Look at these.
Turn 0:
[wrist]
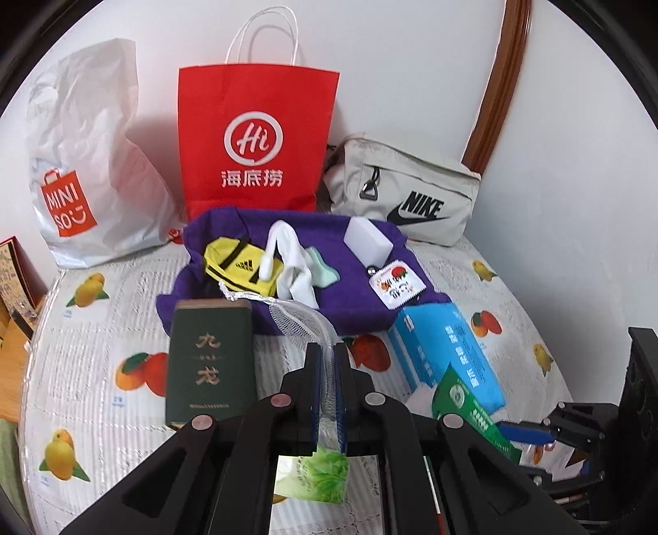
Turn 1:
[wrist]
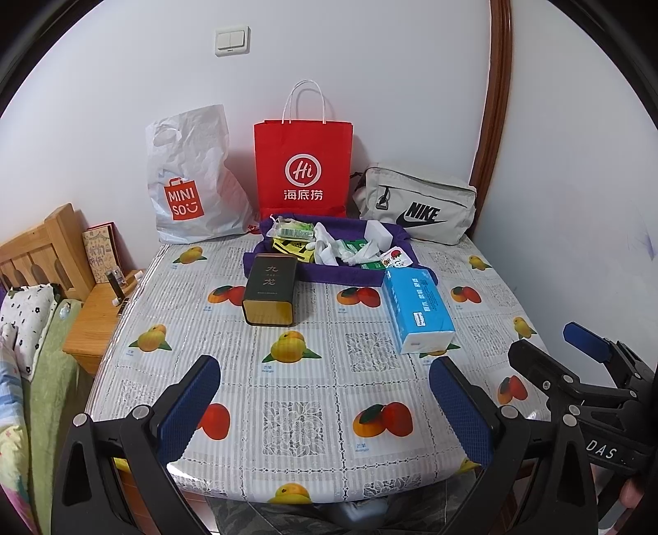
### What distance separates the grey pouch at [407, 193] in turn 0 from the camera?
42.6 cm from the camera.

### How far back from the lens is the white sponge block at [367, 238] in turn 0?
The depth is 38.0 cm.

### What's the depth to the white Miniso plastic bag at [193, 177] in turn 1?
It's about 44.4 cm away.

